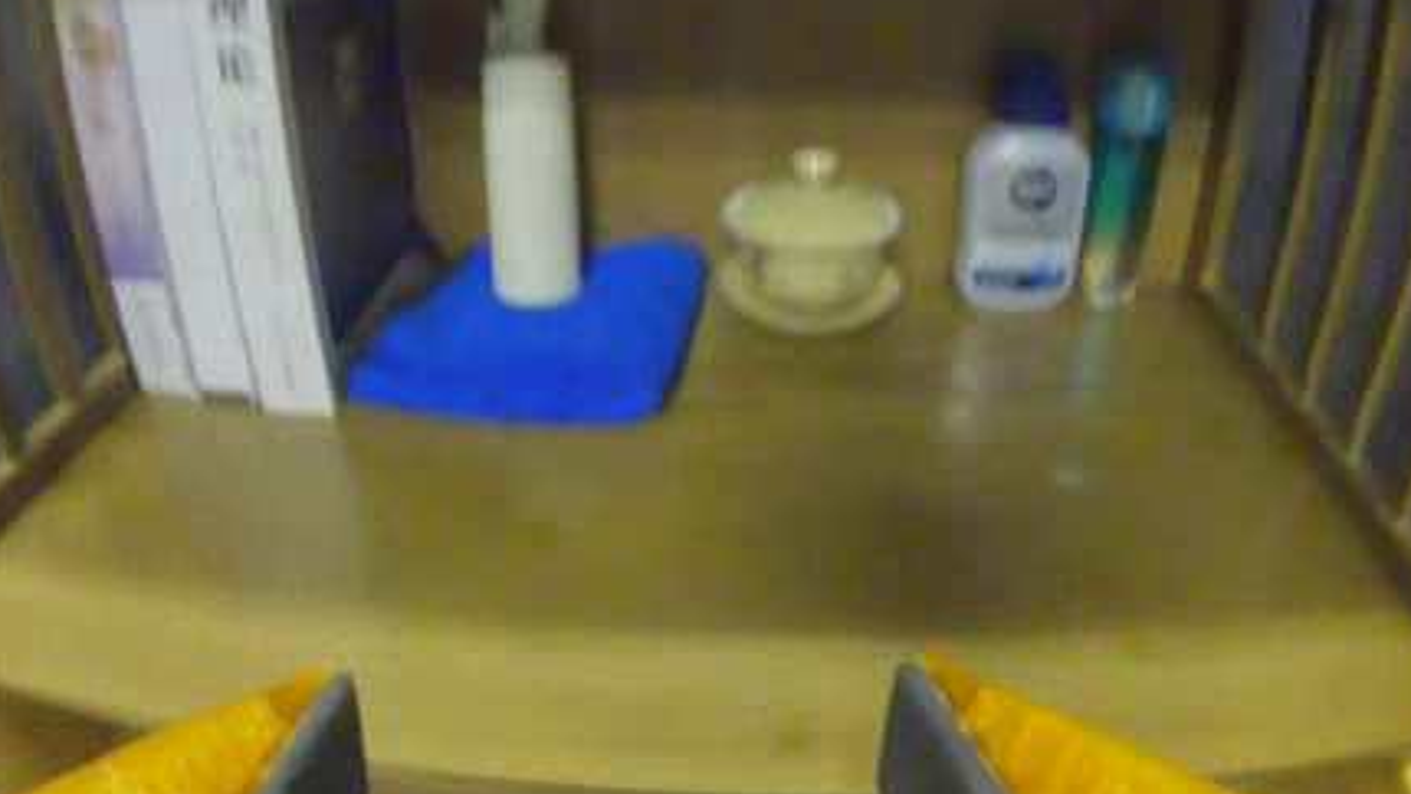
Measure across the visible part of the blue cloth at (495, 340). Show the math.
Physical size ≈ 14.3 cm
Edge pixels: (370, 348), (691, 328)
Apparent size = √((691 − 370)² + (348 − 328)²) = 322 px
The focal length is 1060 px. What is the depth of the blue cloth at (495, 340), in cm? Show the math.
Distance = focal length × physical size / apparent size = 1060 × 14.3 / 322 = 47.1 cm
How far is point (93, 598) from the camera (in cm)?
31.9
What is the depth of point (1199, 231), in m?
0.500
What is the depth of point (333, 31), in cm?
42.1
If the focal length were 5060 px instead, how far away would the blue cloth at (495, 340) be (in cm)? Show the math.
Distance = focal length × physical size / apparent size = 5060 × 14.3 / 322 = 224.7 cm
